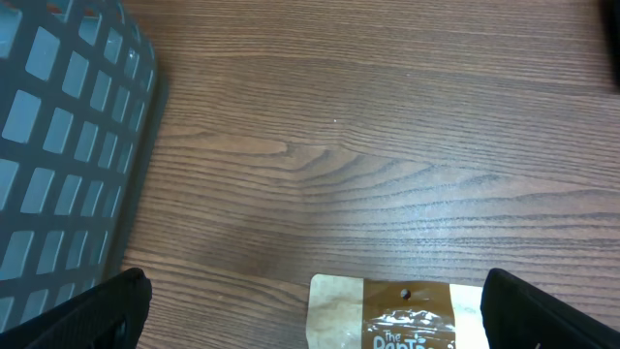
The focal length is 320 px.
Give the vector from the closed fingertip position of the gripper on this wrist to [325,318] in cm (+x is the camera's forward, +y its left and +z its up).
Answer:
(15.4, -1.3, -8.0)

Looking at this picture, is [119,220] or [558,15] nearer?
[119,220]

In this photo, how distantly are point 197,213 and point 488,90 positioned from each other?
28.8cm

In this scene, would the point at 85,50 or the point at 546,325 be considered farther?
the point at 85,50

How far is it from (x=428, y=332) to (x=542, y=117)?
0.207 m

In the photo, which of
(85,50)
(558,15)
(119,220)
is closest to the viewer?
(85,50)

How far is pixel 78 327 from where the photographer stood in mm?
67

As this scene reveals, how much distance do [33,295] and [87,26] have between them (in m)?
0.163

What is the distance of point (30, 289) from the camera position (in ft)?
0.589

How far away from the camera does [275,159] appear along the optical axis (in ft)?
0.956

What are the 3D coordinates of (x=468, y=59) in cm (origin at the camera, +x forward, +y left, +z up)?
(29.0, -14.6, 10.7)

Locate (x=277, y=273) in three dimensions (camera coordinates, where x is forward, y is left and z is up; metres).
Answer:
(0.272, 0.029, -0.085)

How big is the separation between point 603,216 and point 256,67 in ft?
1.079

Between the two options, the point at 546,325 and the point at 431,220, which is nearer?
the point at 546,325

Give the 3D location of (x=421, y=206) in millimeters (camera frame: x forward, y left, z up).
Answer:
(270, -95, -27)

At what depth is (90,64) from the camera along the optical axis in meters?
0.197

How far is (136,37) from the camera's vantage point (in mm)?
239

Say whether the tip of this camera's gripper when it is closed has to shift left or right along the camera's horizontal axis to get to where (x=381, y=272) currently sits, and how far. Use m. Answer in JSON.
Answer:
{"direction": "right", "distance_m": 0.060}

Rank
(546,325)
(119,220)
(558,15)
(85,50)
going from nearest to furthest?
1. (546,325)
2. (85,50)
3. (119,220)
4. (558,15)

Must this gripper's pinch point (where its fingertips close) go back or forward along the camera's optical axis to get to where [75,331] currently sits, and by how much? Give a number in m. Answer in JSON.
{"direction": "back", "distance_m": 0.030}

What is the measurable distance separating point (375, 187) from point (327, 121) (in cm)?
7.5

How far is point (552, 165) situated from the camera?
265 mm

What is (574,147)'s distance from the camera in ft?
0.872

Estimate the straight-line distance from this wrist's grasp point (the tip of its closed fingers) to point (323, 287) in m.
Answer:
0.178

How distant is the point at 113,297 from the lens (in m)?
0.077

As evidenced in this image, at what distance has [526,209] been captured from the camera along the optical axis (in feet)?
0.855

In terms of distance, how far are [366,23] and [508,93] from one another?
0.146 metres
